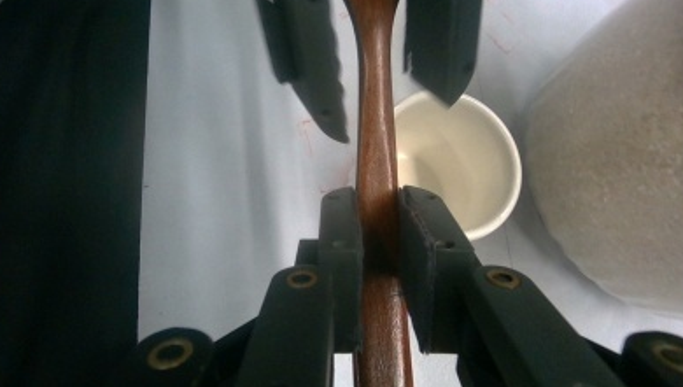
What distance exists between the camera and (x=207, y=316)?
185 millimetres

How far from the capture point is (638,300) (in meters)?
0.18

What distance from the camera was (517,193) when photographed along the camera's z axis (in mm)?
152

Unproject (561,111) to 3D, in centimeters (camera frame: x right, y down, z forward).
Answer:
(10.9, -4.1, 18.8)

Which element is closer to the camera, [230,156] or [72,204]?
[230,156]

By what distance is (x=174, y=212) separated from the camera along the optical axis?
0.20m

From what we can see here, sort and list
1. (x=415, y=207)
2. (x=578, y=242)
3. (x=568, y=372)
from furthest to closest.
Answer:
(x=578, y=242), (x=415, y=207), (x=568, y=372)

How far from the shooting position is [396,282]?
9.2 cm

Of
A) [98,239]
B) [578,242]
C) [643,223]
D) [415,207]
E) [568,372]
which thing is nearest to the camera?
[568,372]

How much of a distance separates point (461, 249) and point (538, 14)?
0.893 ft

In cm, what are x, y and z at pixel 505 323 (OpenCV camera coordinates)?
(2.5, 2.0, 5.8)

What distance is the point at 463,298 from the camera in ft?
0.24

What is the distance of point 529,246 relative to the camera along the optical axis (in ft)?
0.73

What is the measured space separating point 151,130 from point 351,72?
0.12 meters

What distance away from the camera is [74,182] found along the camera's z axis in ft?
0.84

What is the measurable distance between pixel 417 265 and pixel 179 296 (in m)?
0.15

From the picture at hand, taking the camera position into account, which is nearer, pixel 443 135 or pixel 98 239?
pixel 443 135

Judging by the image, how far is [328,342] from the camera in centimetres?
5.6

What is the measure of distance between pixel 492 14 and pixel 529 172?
0.12 meters

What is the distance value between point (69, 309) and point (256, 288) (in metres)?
0.13

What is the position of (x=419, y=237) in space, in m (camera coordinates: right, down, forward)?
(0.017, 0.009, 0.081)

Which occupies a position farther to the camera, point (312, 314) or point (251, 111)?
point (251, 111)

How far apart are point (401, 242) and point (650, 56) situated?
0.415ft
